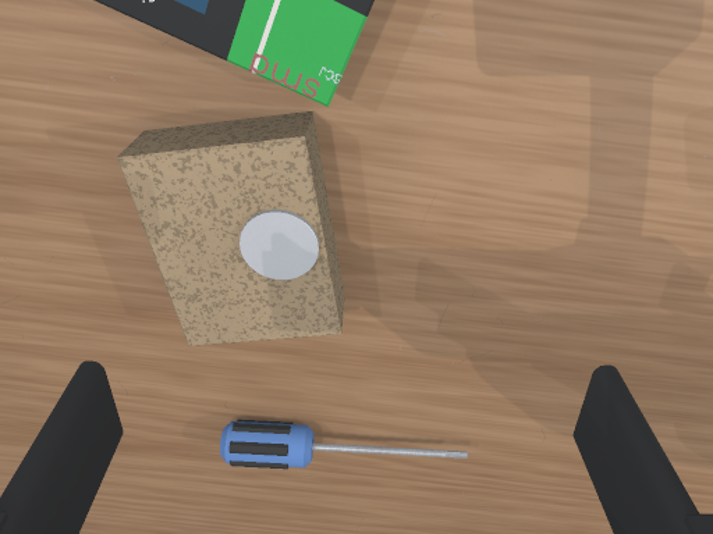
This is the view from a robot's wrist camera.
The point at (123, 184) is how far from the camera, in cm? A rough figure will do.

Roughly 20 centimeters from the viewpoint.

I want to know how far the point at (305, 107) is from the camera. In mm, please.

Close to 181 millimeters.

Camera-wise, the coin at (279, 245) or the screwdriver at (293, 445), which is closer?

The coin, it seems.

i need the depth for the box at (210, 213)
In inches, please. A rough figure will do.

Roughly 7 inches from the viewpoint.

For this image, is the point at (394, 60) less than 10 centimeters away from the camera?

No

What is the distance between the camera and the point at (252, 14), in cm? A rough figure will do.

The camera is 15 centimeters from the point at (252, 14).

